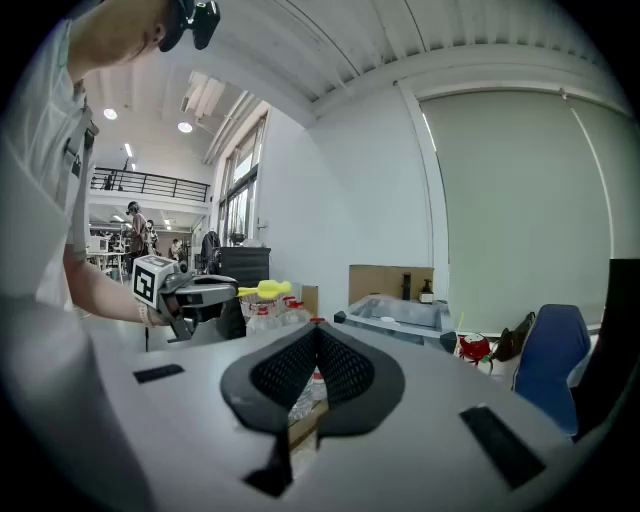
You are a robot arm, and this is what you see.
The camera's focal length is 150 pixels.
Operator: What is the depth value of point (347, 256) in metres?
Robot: 1.27 m
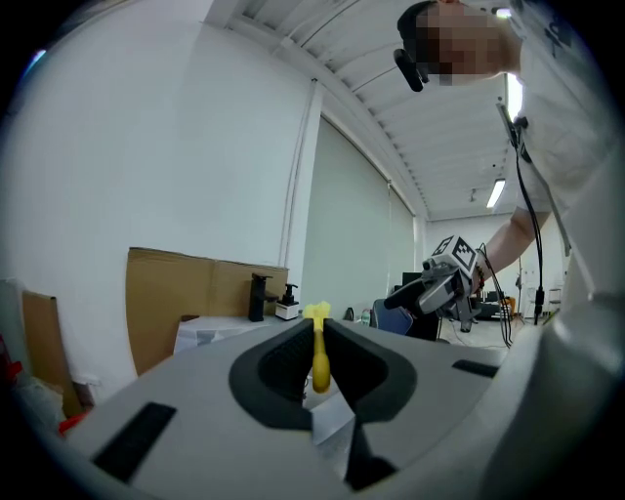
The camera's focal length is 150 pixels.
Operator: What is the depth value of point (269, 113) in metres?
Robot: 0.67 m
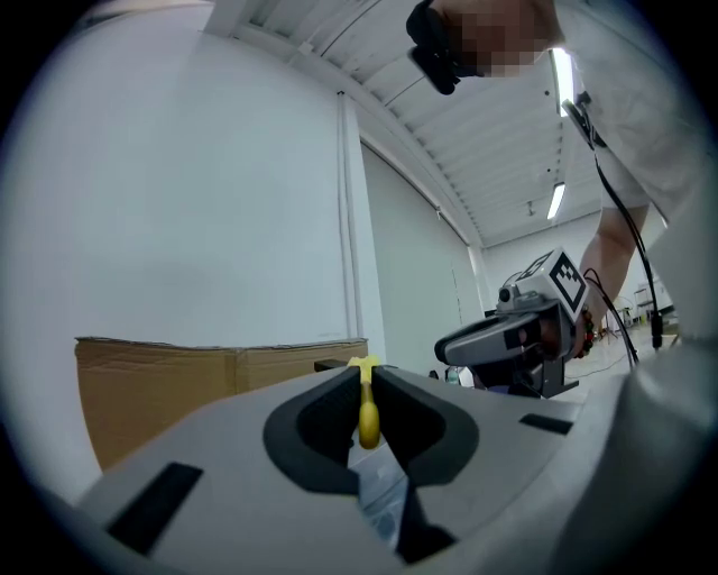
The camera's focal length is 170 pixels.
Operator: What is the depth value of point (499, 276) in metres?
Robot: 3.55 m
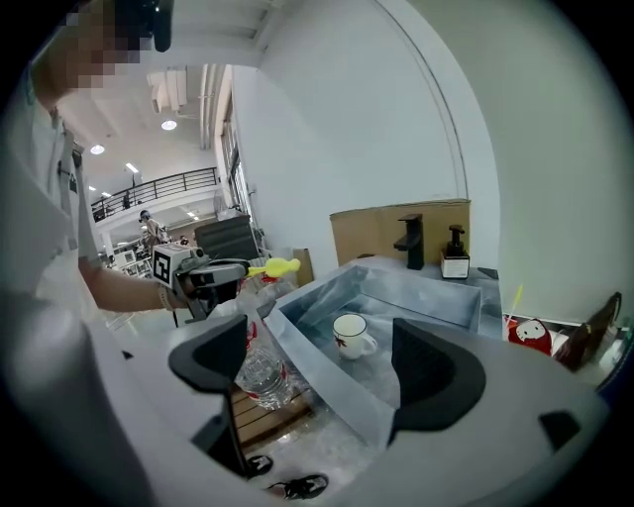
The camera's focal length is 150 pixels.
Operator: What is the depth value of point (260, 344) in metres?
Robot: 0.56 m
